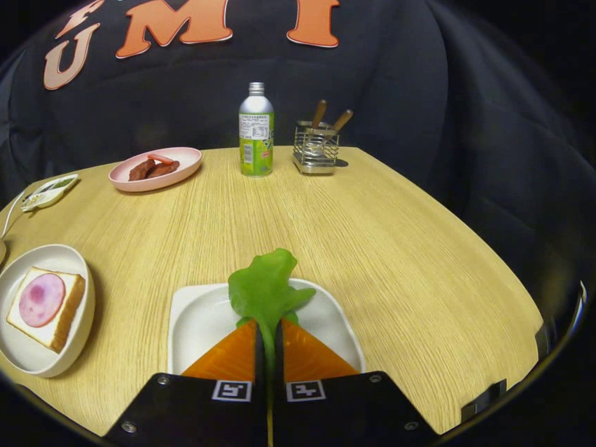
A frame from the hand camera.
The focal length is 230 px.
### I'm checking: the white square tray at (194, 321) further than 31 centimeters from the camera?
No

### Give a pixel on a wooden tabletop, and its distance along the optical axis in centimetres.
(377, 246), 27.6 centimeters

### Find the pink plate and give the pixel.
(181, 159)

### What distance is pixel (373, 207) from the camera at? Report lengths in centimetres.
36.8

### Check which of pixel (103, 275) and the green-and-white bottle is farther from the camera.
green-and-white bottle

